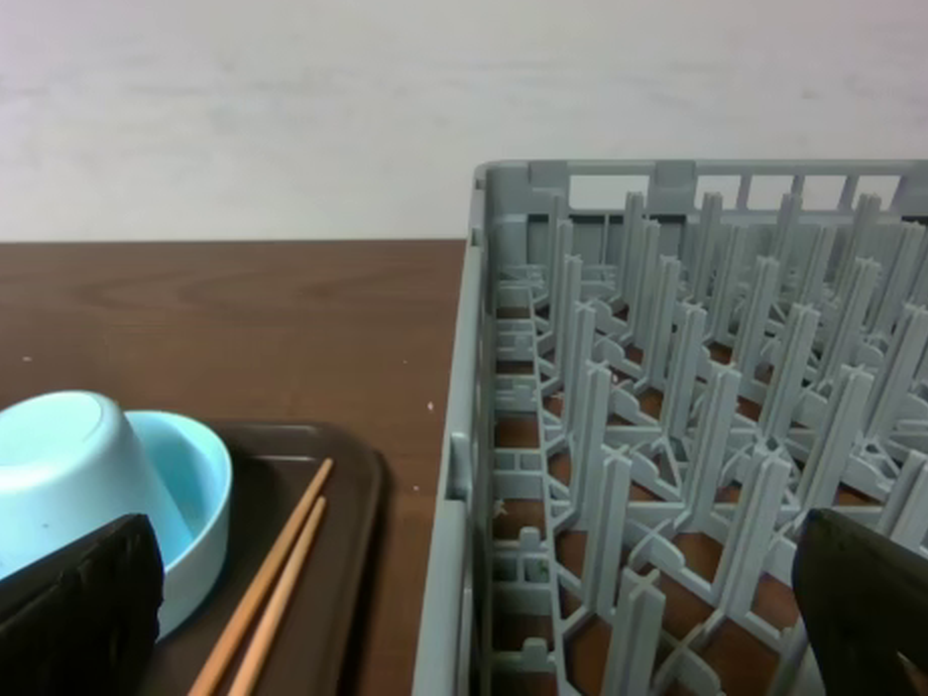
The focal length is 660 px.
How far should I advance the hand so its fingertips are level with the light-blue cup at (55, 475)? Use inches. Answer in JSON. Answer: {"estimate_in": 4.7}
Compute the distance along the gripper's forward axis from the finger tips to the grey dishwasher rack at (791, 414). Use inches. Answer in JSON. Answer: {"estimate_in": 8.6}
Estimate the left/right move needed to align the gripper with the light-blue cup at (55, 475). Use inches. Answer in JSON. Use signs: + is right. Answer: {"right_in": -5.8}
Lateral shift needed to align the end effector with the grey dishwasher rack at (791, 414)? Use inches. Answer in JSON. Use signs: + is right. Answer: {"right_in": 6.6}
